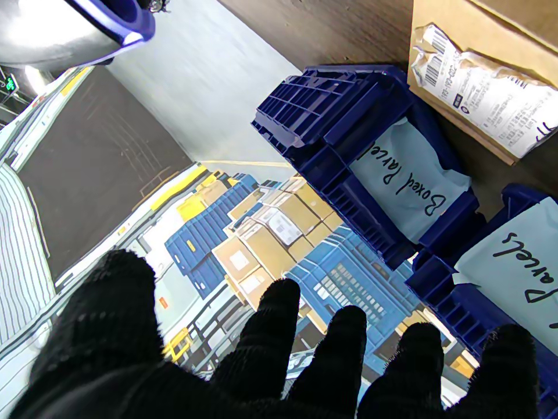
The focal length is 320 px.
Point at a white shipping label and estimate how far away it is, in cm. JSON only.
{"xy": [518, 109], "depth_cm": 18.2}
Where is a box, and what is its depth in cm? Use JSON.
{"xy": [554, 45], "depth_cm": 13.6}
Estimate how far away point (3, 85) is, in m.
3.803
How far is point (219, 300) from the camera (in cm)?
57.2
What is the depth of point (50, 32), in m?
0.109
